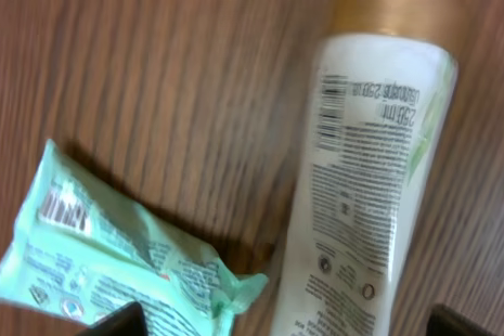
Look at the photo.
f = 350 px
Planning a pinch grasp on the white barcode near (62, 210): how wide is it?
0.6 in.

